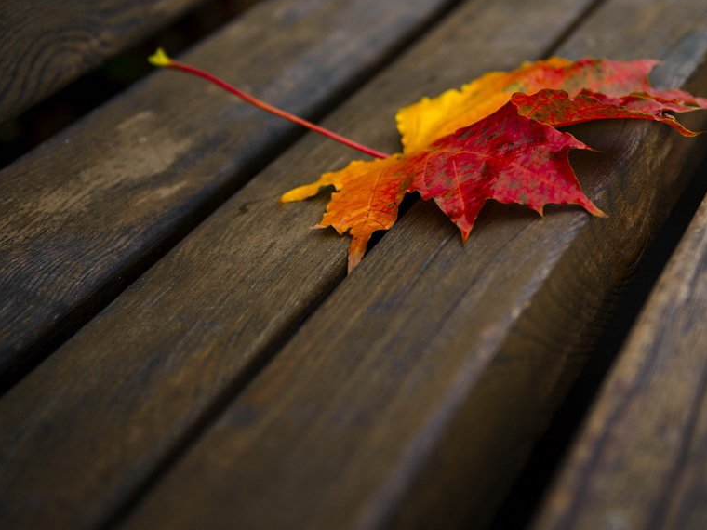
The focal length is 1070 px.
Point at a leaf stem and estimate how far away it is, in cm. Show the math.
Location: (258, 102)
Edge pixels: (151, 56), (385, 157)
Span in pixels = sqrt((385 - 151)^2 + (157 - 56)^2) = 255 px
True span ≈ 6.8 cm
Depth = focal length * true span / span in pixels = 1070 * 6.8 / 255 = 28.5 cm
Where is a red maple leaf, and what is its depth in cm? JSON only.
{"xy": [486, 144], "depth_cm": 23.1}
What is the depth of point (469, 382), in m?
0.185
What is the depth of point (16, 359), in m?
0.220
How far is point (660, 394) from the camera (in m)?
0.184
